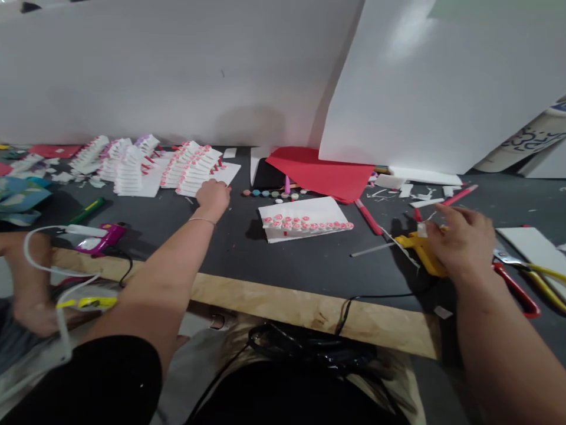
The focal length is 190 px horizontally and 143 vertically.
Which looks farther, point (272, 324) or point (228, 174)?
point (228, 174)

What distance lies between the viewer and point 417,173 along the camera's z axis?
501 millimetres

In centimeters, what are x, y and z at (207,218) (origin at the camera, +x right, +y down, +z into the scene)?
(-16.0, 1.7, 37.7)

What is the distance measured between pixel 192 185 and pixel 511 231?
728 millimetres

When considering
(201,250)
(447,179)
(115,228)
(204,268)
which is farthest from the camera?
(447,179)

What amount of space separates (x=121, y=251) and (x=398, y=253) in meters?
0.594

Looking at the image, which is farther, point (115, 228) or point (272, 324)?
point (115, 228)

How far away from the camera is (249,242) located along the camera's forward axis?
0.410 meters

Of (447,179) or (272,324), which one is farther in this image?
(447,179)

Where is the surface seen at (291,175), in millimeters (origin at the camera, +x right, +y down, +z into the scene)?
(22, -134, 520)

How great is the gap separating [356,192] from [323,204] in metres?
0.102

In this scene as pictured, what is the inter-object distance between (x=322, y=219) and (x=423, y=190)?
0.946ft

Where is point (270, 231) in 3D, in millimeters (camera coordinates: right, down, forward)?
(-29, 56, 410)

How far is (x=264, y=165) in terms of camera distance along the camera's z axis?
1.833ft

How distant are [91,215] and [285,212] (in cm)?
55.9

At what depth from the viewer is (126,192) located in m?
0.526

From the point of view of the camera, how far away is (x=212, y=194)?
1.406ft

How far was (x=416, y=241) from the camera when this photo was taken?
37.1 centimetres

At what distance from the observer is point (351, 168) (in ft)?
1.733

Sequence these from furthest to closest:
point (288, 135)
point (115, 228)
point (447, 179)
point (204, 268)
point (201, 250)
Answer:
point (288, 135) → point (447, 179) → point (115, 228) → point (204, 268) → point (201, 250)

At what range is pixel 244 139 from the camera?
61.6 cm

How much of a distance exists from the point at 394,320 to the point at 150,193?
69.0cm

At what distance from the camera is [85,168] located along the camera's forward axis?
62.2cm
